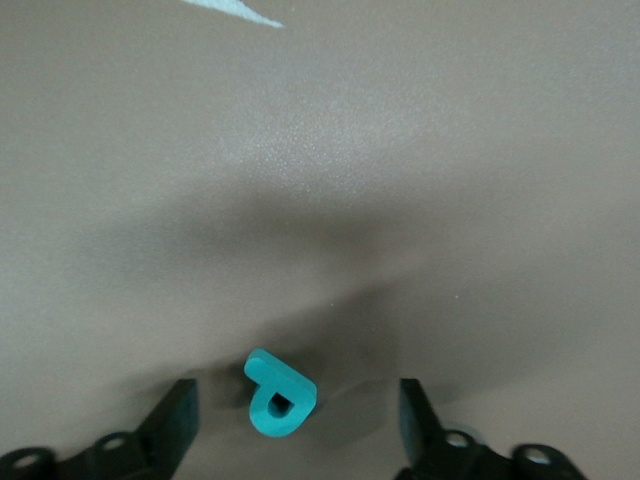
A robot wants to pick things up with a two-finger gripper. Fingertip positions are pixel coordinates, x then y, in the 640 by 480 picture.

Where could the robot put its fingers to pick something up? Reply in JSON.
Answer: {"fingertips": [[238, 437], [305, 345]]}

